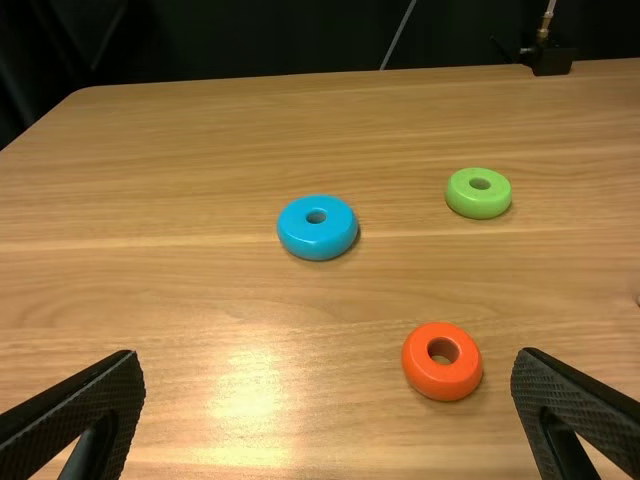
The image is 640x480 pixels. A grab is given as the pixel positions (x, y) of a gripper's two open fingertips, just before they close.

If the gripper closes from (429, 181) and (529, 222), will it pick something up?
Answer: Yes

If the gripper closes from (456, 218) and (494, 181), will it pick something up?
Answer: Yes

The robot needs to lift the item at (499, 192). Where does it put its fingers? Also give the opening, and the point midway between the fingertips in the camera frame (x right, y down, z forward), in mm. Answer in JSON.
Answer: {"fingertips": [[433, 190], [523, 208]], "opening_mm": 73, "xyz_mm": [129, -33, 328]}

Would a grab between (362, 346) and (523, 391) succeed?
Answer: Yes

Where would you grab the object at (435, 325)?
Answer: [[384, 348], [499, 390]]

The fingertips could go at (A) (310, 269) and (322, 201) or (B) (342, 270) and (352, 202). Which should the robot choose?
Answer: A

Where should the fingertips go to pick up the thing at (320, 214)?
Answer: [[265, 237], [370, 227]]

